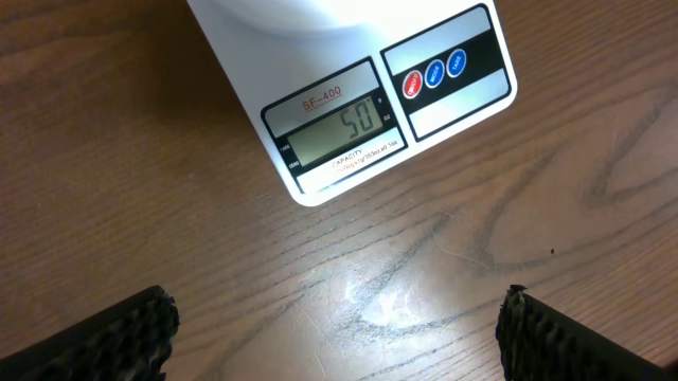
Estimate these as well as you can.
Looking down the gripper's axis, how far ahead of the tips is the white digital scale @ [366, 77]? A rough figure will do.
5in
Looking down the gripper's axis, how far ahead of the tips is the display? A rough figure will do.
5in
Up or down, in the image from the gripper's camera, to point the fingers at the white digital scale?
up
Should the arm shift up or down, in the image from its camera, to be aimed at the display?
up
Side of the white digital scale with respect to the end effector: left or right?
right
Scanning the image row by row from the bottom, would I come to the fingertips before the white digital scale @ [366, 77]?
yes
